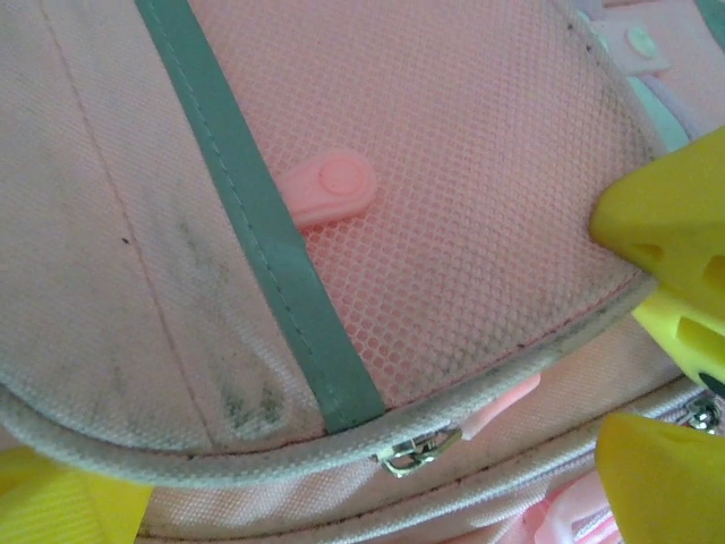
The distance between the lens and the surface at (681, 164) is 88 millimeters.
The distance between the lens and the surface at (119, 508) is 84 millimeters.
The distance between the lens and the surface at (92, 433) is 75 millimeters.
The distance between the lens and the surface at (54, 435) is 74 millimeters.
